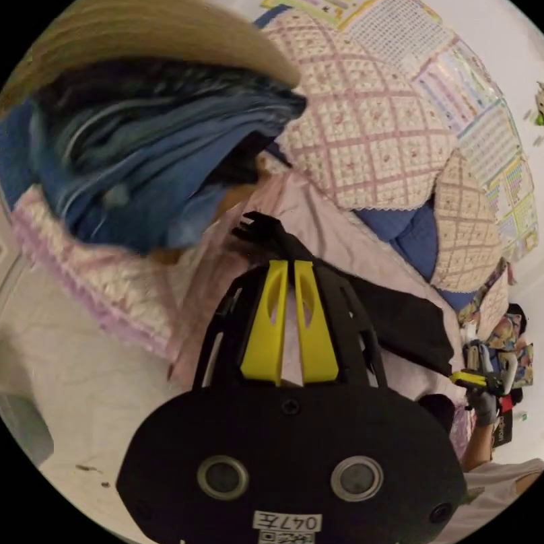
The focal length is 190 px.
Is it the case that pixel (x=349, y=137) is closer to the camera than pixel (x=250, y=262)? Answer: no
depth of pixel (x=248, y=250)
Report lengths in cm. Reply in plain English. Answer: Pixel (x=248, y=250) sits about 40.6 centimeters away.
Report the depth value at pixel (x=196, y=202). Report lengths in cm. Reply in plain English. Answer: About 33.8 centimeters.
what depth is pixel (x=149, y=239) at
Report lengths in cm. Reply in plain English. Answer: Close to 15.6 centimeters.
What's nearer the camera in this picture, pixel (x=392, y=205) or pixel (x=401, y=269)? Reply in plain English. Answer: Pixel (x=392, y=205), I think.
